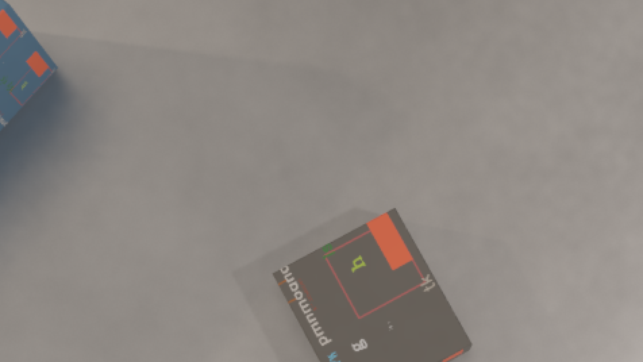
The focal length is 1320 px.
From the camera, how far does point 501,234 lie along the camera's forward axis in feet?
2.330

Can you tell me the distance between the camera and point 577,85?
0.728 metres

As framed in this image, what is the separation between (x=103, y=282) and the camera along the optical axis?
716 mm

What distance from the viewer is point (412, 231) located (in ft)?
2.340

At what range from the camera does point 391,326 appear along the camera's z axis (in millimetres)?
673

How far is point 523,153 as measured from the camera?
0.720 meters

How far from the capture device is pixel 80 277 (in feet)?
2.354
